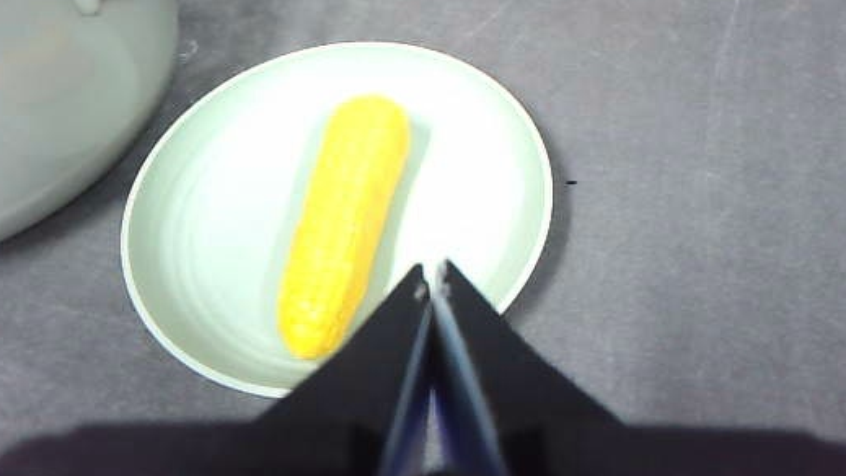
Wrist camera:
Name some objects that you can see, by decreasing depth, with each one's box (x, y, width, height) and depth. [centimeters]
light green plate: [121, 42, 432, 354], 36.4 cm
yellow corn cob: [277, 95, 132, 264], 33.9 cm

